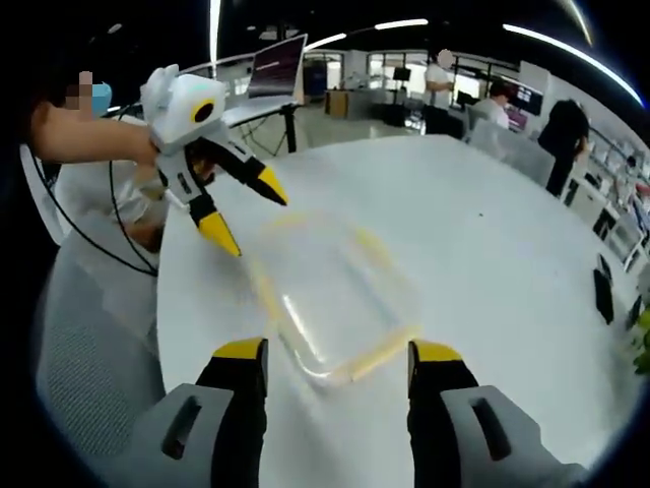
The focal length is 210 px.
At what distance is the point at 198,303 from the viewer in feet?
0.772

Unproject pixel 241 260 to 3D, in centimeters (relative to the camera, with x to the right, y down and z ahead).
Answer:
(-13.2, 1.8, 29.0)

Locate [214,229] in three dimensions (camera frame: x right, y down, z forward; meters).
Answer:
(-0.107, -0.017, 0.174)

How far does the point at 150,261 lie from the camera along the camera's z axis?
27.4cm

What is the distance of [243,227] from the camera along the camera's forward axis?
34.6 centimetres

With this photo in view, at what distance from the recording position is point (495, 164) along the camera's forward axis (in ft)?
2.080

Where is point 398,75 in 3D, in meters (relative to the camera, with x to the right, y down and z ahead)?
(1.382, -3.651, 3.338)

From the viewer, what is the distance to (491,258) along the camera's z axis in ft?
0.919

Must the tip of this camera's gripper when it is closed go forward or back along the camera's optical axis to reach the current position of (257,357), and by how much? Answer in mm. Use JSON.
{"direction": "back", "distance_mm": 45}

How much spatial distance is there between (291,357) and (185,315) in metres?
0.154

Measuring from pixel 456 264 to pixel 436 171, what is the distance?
347 mm

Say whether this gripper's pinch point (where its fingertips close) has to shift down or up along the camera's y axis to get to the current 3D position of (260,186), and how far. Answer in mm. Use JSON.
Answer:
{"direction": "up", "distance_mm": 123}

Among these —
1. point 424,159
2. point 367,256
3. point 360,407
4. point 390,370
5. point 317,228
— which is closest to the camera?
point 360,407

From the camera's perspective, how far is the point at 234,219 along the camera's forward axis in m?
0.365

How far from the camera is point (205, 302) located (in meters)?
0.237

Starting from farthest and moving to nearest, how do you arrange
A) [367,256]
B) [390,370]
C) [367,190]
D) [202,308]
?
[367,190], [367,256], [202,308], [390,370]

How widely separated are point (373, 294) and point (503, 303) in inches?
7.42

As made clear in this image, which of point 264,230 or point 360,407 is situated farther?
point 264,230

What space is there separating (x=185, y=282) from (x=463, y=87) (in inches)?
205.62

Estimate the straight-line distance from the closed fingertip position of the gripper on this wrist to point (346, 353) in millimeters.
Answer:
85

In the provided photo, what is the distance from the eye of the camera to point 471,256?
28.4 cm

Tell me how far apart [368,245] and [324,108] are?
17.804ft

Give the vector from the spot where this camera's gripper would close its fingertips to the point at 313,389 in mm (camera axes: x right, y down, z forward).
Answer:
(-30, 77, 42)

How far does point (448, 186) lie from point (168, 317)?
597mm

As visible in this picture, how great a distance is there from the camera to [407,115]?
12.853 feet

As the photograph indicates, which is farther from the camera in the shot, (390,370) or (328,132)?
(328,132)

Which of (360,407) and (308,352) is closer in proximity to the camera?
(360,407)
